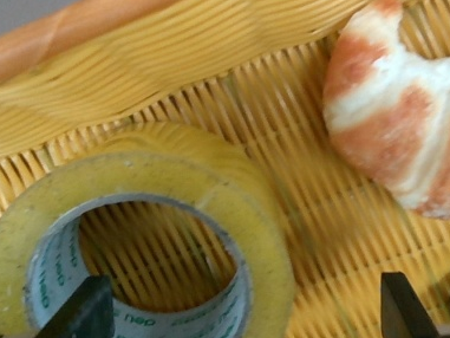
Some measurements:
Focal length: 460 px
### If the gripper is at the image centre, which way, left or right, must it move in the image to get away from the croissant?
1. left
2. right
1

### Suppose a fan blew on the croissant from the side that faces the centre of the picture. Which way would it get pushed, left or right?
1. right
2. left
1

